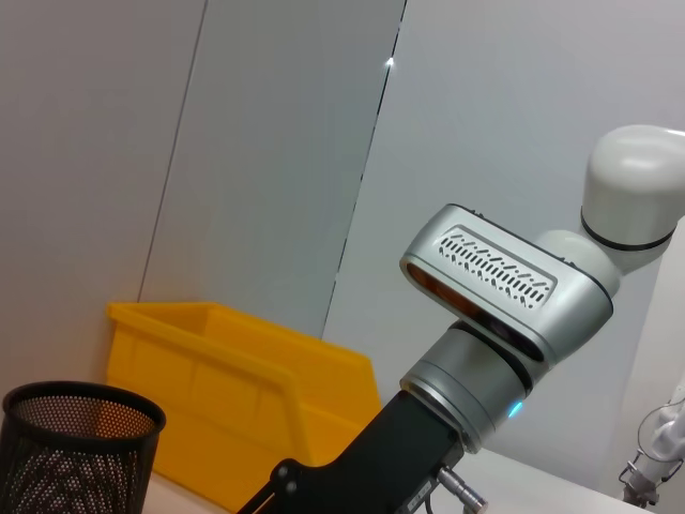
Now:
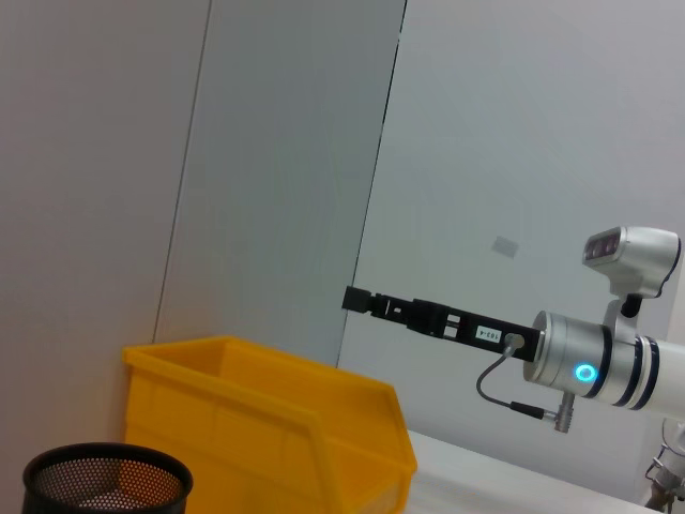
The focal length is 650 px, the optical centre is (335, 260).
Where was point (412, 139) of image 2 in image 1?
[407, 126]
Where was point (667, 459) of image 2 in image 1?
[641, 464]
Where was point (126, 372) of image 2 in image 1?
[110, 326]
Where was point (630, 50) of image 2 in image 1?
[624, 51]
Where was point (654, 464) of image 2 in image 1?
[628, 468]
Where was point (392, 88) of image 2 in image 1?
[390, 74]
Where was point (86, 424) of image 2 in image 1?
[68, 374]
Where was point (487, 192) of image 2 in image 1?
[476, 182]
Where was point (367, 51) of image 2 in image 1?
[367, 36]
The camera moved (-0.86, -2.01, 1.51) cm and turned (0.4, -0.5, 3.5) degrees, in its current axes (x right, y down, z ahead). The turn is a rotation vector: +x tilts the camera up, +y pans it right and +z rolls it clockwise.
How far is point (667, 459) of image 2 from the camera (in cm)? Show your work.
In image 1: (641, 464)
Lens distortion: small
With the camera's turn undone = (641, 464) rotated by (-0.4, 0.5, -3.5) degrees = (661, 450)
Shift in y = 450 - 459 = -9 px, too small to triangulate
Depth ≈ 190.6 cm
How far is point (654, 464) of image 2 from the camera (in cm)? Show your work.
In image 1: (628, 468)
Lens distortion: small
With the camera's turn undone = (628, 468) rotated by (-0.4, 0.5, -3.5) degrees = (648, 455)
Shift in y = 455 - 464 = -9 px, too small to triangulate
Depth ≈ 192.9 cm
